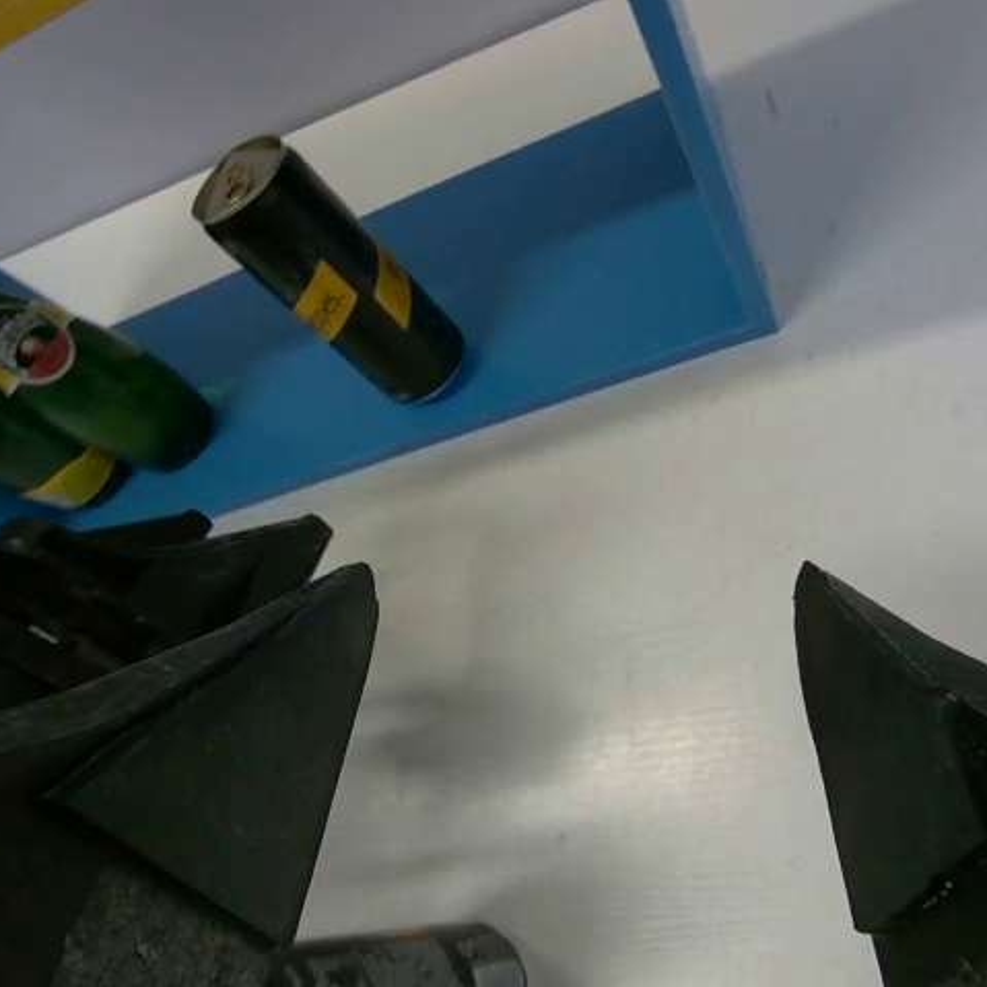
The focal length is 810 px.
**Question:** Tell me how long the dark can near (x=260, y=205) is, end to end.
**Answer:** 151 millimeters

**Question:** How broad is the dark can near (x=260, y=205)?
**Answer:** 51 millimeters

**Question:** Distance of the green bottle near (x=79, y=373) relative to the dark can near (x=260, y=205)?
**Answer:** 186 millimeters

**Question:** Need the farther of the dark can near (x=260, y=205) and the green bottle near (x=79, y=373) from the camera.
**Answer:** the green bottle

